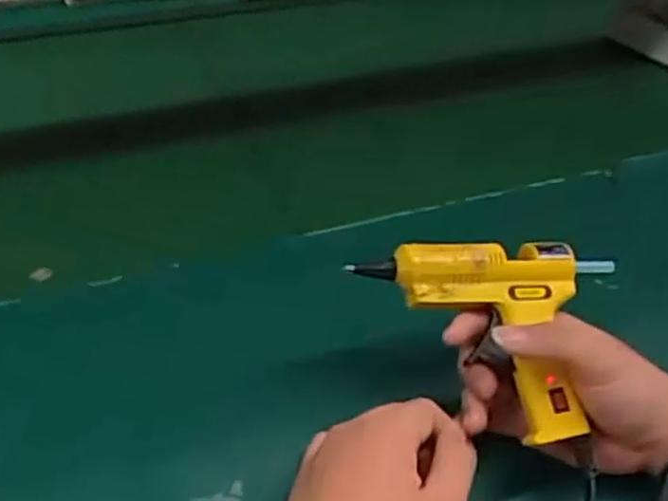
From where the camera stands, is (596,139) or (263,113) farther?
(596,139)

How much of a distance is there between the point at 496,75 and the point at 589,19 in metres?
0.388

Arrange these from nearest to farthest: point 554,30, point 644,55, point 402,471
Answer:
1. point 402,471
2. point 644,55
3. point 554,30

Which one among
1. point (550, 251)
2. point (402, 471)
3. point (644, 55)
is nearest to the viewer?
point (402, 471)

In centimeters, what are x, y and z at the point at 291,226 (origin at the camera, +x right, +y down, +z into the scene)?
(-4.8, -2.7, 85.7)

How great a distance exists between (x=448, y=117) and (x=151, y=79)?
0.354 metres

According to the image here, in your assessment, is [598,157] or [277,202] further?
[598,157]

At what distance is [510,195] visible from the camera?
679 millimetres

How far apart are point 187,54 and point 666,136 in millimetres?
584

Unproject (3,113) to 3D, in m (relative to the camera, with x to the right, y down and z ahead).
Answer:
(-0.396, -0.164, 0.900)

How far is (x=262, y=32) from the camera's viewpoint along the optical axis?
36.61 inches

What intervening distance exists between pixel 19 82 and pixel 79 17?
10.3cm

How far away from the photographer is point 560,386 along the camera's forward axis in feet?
1.512

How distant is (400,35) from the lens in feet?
3.237

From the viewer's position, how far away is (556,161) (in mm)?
927

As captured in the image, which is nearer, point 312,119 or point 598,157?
point 312,119

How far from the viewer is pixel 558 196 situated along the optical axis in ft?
2.293

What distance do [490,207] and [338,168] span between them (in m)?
0.216

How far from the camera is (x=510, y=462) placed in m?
0.504

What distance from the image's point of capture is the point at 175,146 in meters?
0.766

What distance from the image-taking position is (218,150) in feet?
2.567

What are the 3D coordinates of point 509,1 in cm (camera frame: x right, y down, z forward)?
(23.7, -33.8, 103.7)

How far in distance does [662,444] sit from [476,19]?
0.714m
